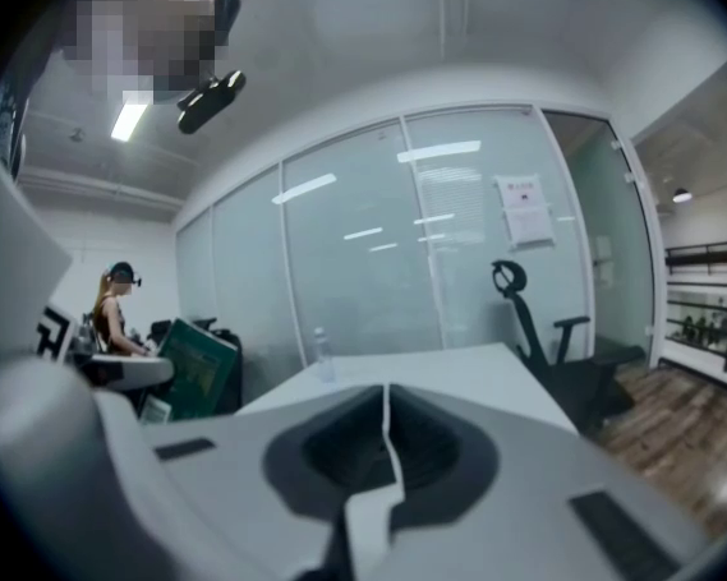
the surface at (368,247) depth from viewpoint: 1288 mm.
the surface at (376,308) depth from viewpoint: 1285 mm.
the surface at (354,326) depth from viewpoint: 1344 mm.
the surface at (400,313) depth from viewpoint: 1230 mm.
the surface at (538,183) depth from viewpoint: 878 mm.
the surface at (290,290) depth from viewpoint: 1513 mm.
